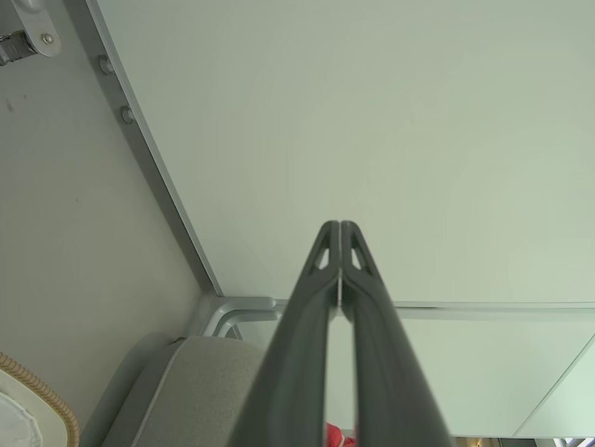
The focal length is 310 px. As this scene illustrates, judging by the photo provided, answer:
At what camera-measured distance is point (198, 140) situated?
0.63 m

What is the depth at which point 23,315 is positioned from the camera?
48.2cm

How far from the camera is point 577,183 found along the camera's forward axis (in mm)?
518

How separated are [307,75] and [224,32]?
152 mm

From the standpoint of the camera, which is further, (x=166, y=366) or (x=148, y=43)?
(x=166, y=366)

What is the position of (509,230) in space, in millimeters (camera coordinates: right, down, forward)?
(472, 17, 618)

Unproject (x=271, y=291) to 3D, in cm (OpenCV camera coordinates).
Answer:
(-7.2, 19.5, 88.7)

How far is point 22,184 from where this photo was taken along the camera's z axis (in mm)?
481

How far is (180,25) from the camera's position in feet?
1.65

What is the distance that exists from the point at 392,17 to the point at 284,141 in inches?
11.09

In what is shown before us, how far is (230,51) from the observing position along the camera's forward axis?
0.51 meters

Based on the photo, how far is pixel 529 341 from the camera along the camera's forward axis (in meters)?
0.85

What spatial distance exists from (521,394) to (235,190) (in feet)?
4.21

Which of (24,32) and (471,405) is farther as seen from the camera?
(471,405)

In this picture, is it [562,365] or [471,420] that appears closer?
[562,365]

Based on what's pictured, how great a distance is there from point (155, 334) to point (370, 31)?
0.80 meters

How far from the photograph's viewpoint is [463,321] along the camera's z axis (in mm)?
840

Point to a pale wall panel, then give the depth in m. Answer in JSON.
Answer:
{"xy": [430, 155], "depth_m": 0.552}
